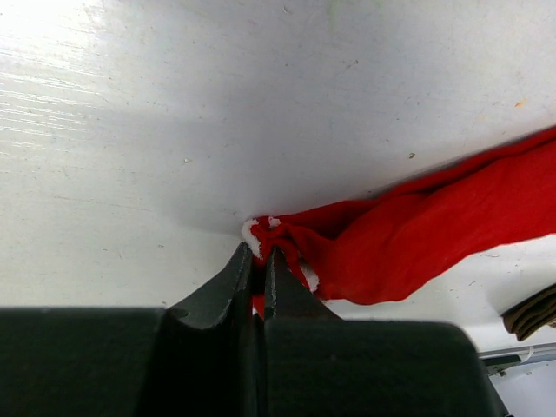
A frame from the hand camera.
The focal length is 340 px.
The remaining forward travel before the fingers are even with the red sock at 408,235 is 1.3 centimeters.
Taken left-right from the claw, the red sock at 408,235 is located 6.8 centimeters right.
